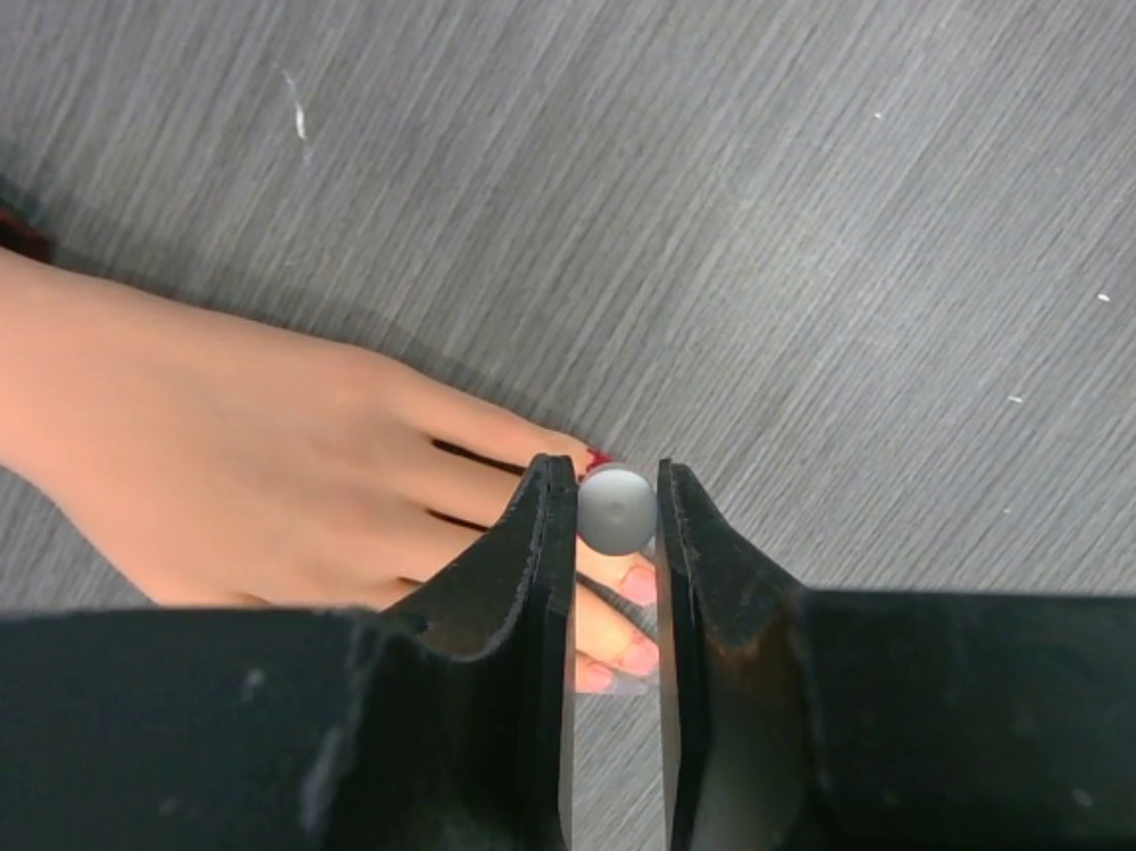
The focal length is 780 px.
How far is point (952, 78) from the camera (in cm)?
19.2
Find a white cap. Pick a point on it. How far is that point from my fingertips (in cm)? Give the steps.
Where the fingertips would meet: pixel (617, 475), depth ≈ 14.9 cm
White cap: pixel (618, 499), depth ≈ 12.5 cm
Forward = object depth - fingertip depth = 12.5 - 14.9 = -2.4 cm
Right of the fingertips ≈ 0.1 cm
Down from the fingertips ≈ 0.1 cm
Total distance = √(forward² + right² + down²) = √((-2.4)² + 0.1² + 0.1²) = 2.4 cm
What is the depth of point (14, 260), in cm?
17.7
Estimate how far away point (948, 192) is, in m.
0.198
